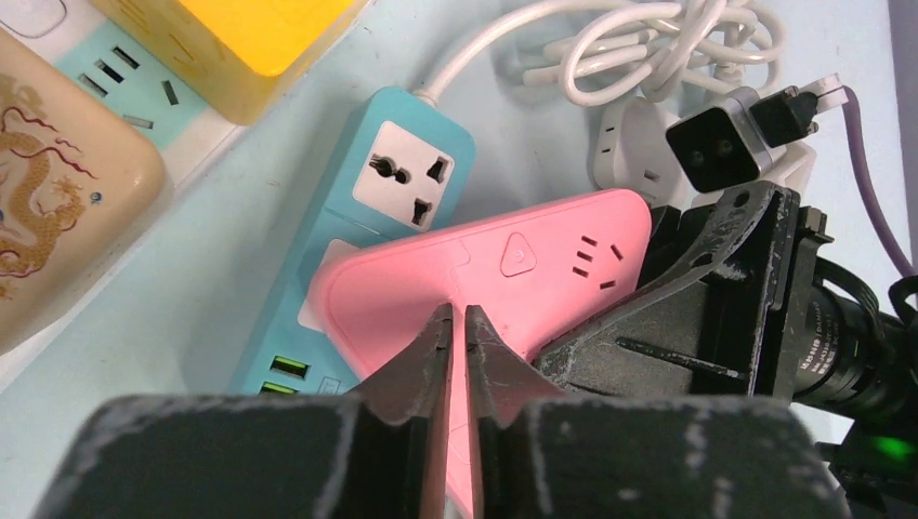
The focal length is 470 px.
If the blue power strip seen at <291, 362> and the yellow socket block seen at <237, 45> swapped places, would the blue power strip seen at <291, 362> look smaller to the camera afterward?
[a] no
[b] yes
a
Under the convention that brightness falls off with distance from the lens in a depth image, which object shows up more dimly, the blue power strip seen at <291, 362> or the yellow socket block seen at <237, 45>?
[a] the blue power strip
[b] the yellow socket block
a
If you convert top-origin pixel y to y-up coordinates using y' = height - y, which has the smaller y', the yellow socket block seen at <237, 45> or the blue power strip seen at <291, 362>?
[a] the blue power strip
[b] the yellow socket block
a
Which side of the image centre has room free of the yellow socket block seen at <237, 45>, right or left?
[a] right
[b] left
a
